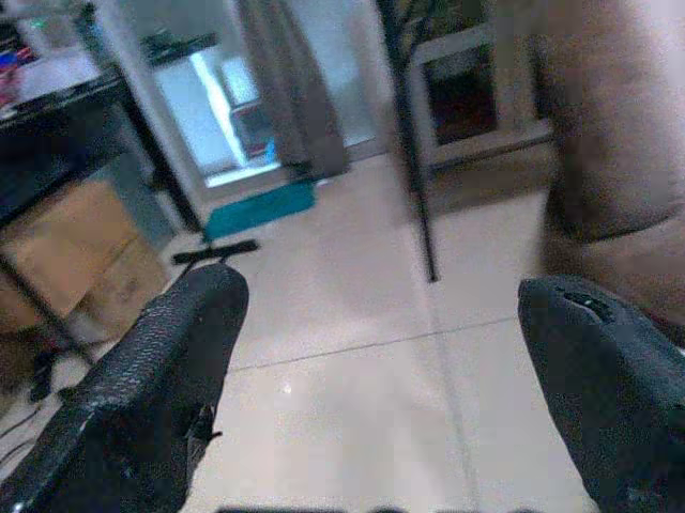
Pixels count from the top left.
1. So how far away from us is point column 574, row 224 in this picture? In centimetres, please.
Seen from the camera, point column 574, row 224 lies at a depth of 58.4cm.
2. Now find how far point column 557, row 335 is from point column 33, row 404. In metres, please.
Point column 33, row 404 and point column 557, row 335 sit about 1.523m from each other.
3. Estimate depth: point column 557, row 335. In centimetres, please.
Along the camera's viewing axis, point column 557, row 335 is 8.2cm out.
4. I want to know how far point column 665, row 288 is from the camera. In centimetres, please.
The distance between the lens and point column 665, row 288 is 47.0cm.
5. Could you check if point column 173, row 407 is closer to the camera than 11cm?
yes
